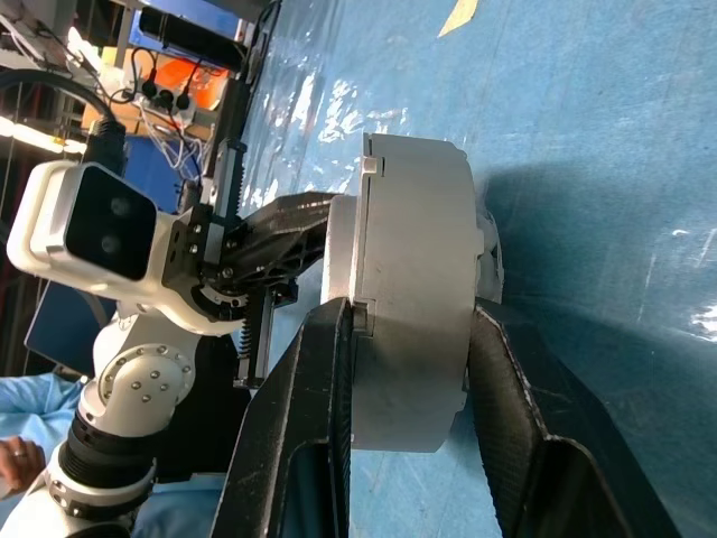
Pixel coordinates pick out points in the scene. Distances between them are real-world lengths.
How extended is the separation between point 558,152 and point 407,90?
0.396ft

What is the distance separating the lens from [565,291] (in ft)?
0.388

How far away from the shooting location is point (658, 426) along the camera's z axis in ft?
0.300

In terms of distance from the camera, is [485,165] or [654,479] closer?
[654,479]

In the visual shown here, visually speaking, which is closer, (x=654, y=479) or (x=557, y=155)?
(x=654, y=479)

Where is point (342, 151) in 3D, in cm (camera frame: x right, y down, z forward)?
(-0.8, -8.0, 30.1)

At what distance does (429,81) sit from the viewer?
0.694 feet

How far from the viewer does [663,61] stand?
107mm

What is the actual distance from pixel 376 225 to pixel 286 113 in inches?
17.53

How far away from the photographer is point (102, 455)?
266 millimetres

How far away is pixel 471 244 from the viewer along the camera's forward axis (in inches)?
3.57

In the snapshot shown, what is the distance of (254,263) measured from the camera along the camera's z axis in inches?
7.21

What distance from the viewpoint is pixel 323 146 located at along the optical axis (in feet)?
1.130

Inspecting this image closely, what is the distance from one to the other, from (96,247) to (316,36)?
1.176ft

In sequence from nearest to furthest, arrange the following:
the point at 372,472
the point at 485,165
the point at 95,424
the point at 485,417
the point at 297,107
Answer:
1. the point at 485,417
2. the point at 485,165
3. the point at 372,472
4. the point at 95,424
5. the point at 297,107

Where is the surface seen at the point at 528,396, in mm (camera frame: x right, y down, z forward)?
(26, 19, 65)

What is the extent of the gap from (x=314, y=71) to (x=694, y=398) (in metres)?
0.412

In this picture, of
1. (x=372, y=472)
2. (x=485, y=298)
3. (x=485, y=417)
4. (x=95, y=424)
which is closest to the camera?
(x=485, y=417)

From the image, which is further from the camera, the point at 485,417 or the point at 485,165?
the point at 485,165

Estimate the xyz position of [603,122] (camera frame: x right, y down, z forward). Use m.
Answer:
(0.067, -0.040, 0.119)

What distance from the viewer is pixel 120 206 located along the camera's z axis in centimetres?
18.1

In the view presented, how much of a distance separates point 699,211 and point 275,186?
419 mm

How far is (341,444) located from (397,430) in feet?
0.119
